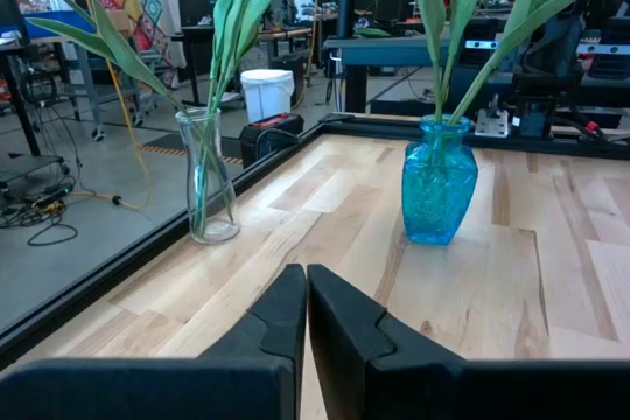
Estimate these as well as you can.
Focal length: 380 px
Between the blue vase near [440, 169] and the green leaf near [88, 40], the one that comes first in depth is the green leaf.
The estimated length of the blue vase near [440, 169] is 128 mm.
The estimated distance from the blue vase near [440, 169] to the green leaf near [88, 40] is 322 mm.
